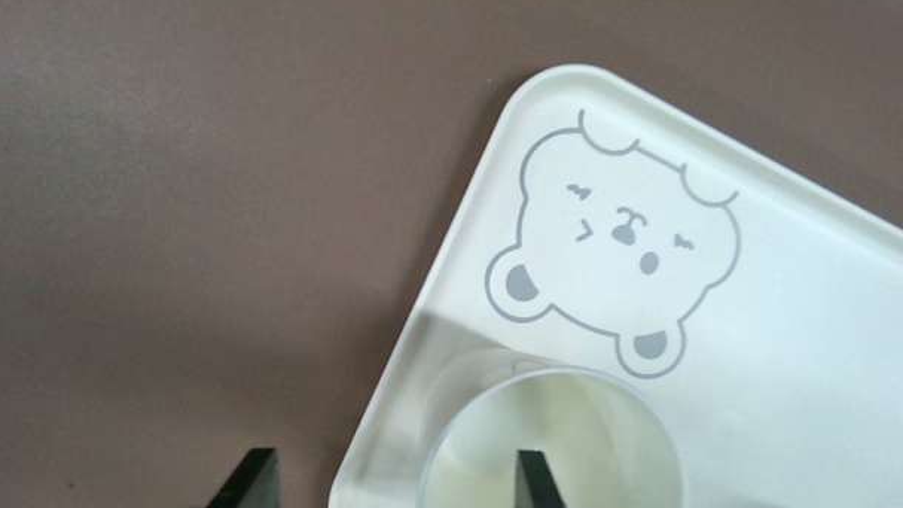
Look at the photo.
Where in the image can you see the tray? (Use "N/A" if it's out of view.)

(784, 301)

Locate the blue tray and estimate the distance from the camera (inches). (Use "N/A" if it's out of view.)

N/A

